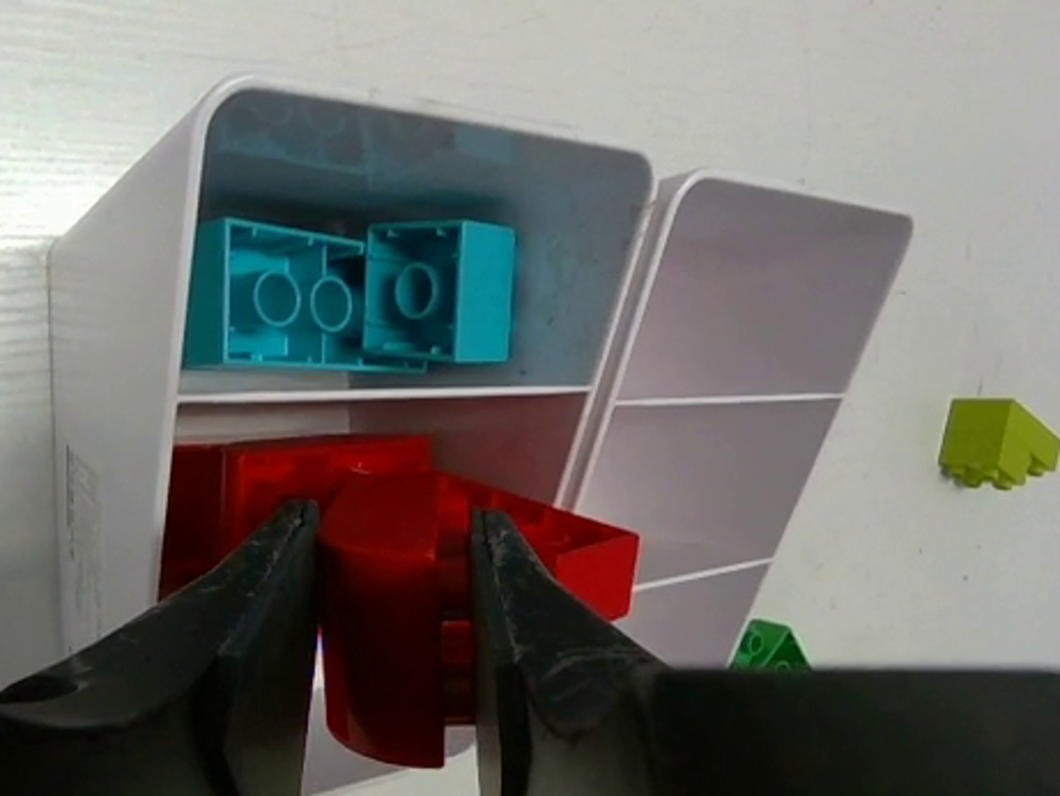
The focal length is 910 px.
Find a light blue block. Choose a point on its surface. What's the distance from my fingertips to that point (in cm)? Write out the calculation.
Where the fingertips would meet: pixel (396, 526), depth ≈ 14.9 cm
Light blue block: pixel (438, 277), depth ≈ 21.0 cm
Ahead = object depth - fingertip depth = 21.0 - 14.9 = 6.1 cm
Right of the fingertips ≈ 0.7 cm
Down from the fingertips ≈ -5.1 cm
Straight-line distance = sqrt(ahead^2 + right^2 + down^2) = sqrt(6.1^2 + 0.7^2 + (-5.1)^2) = 8.0 cm
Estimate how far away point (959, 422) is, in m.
0.49
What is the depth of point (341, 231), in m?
0.23
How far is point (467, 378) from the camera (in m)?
0.23
